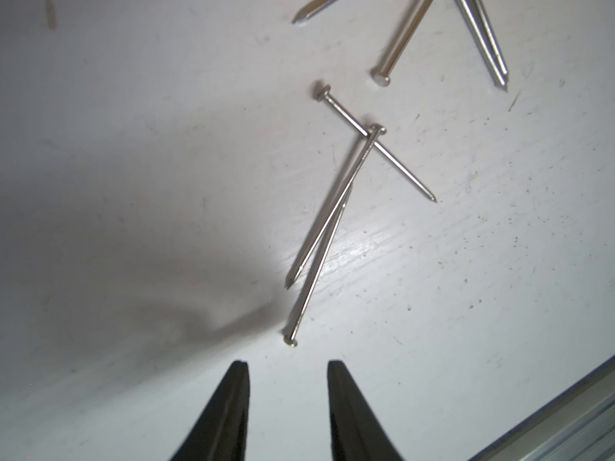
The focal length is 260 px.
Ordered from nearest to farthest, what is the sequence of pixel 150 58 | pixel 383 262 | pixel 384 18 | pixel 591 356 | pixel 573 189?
pixel 150 58 < pixel 384 18 < pixel 383 262 < pixel 573 189 < pixel 591 356

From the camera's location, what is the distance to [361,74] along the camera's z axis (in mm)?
105

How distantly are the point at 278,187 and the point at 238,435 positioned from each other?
0.08 meters

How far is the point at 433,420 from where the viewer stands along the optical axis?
16.7cm

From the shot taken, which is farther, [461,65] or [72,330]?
[461,65]

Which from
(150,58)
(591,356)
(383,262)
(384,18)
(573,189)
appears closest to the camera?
(150,58)

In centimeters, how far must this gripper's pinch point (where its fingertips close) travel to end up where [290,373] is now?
3.4

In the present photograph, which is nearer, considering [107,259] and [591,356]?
[107,259]

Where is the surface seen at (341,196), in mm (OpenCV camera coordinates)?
(14, -14, 112)

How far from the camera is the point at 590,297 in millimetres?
191

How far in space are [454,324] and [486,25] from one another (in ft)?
0.46

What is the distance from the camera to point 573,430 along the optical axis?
22.1cm

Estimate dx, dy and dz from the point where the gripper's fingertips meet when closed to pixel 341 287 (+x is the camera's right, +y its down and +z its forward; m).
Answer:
(0.022, -0.024, 0.028)

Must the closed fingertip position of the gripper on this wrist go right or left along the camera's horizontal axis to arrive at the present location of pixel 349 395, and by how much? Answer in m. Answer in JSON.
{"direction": "right", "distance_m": 0.018}

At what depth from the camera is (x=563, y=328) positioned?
18.9cm

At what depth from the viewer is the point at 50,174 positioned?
7.9cm

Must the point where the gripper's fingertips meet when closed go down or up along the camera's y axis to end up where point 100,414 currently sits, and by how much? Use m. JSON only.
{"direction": "down", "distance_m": 0.022}

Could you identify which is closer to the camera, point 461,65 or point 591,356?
point 461,65

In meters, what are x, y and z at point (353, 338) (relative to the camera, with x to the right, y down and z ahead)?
(0.022, 0.051, 0.133)

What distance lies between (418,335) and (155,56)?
0.553 ft

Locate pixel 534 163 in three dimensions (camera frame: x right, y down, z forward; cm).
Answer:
(12.2, -3.4, 14.7)

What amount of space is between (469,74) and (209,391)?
17.8cm

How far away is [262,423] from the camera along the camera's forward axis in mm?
127

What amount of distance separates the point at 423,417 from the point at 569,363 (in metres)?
0.13

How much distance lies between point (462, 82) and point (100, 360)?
18.9 centimetres

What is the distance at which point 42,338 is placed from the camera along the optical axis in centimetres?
8.8

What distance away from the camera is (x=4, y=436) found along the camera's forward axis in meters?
0.09
